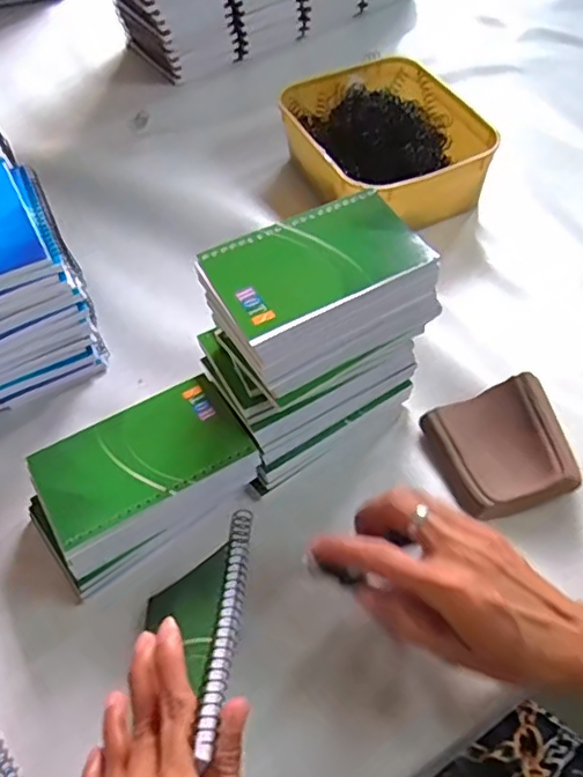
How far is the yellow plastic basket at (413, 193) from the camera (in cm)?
64.8
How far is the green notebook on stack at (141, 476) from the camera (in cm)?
42.8
